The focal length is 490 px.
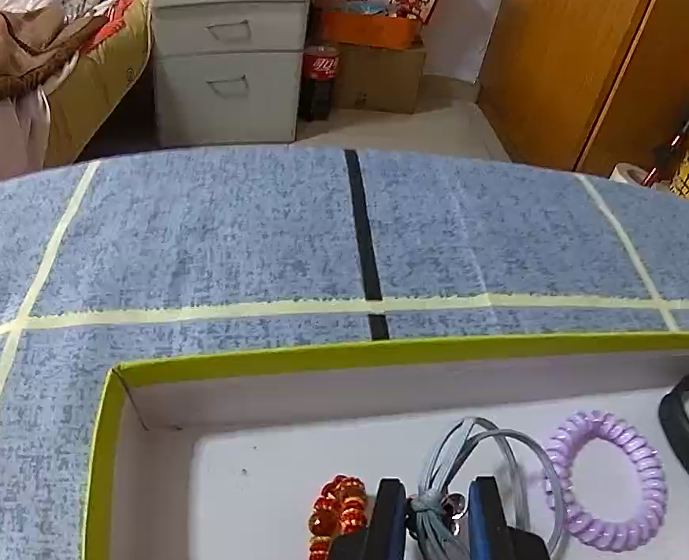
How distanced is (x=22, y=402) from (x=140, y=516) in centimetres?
7.2

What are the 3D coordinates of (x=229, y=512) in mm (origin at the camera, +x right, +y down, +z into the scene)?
(-37, 67, 131)

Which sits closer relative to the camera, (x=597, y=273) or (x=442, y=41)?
(x=597, y=273)

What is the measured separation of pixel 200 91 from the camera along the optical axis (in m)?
1.16

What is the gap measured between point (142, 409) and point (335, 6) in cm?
141.4

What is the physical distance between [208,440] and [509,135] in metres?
1.40

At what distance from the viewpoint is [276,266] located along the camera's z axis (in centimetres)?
20.9

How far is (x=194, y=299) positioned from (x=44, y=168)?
0.65m

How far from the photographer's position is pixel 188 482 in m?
0.14

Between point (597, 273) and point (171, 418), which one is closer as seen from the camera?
point (171, 418)

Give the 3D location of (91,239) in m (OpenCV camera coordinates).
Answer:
(-0.126, -0.025, 0.217)

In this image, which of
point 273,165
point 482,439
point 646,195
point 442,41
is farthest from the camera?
point 442,41

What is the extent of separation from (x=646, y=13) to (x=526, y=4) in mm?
567

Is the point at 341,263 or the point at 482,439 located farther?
the point at 341,263

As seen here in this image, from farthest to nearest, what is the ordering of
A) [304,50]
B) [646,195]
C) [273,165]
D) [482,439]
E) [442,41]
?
1. [442,41]
2. [304,50]
3. [646,195]
4. [273,165]
5. [482,439]

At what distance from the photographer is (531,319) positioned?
198mm

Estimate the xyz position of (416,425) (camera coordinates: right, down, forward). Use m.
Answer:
(0.024, 0.049, 0.157)

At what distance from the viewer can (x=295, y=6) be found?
1.03 m

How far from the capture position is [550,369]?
0.516 ft

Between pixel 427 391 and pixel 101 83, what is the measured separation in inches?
39.47

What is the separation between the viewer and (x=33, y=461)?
135mm

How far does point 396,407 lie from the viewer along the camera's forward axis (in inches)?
6.19

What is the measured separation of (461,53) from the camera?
156.6 centimetres
